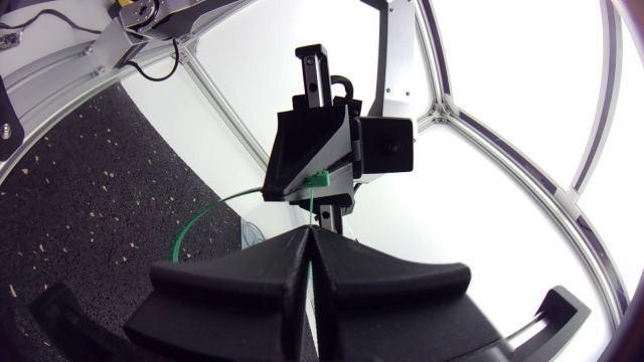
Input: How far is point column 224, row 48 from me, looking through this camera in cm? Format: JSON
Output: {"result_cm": 58.5}
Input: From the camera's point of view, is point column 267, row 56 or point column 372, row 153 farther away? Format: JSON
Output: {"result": "point column 267, row 56"}
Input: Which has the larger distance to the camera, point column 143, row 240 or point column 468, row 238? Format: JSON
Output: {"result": "point column 468, row 238"}
